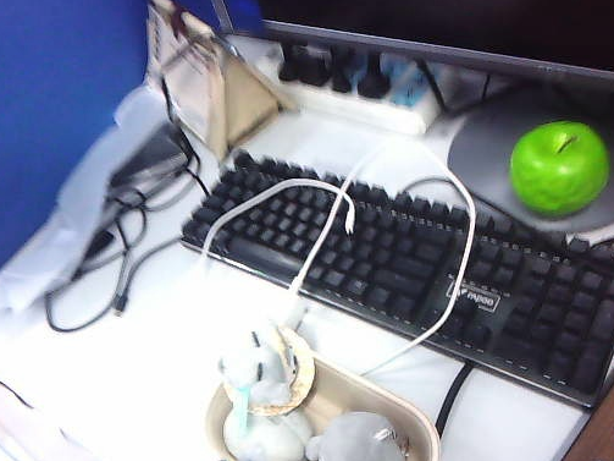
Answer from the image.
Need depth of the surface at [136, 262] from the camera. Measure in m. -> Approx. 0.636 m
Kindly provide the distance between the surface at [346, 105] and the surface at [14, 104]. Measure in m. -> Approx. 0.395 m
I want to know how far the surface at [595, 366] is from the surface at [535, 237]. Measure in m. -> Approx. 0.120 m
How far is the surface at [248, 213] from where the picture was taken in m? -> Approx. 0.601 m
Could you estimate how far the surface at [346, 105] is from the camera in m? -> Approx. 0.688 m
Guess how far the surface at [337, 248] is from the lens. Measure in m. -> Approx. 0.540 m
What's the camera depth reading for the surface at [535, 237] in m? -> Approx. 0.487 m
How far is the surface at [595, 366] from me, looking through this camera in m? -> Approx. 0.412 m
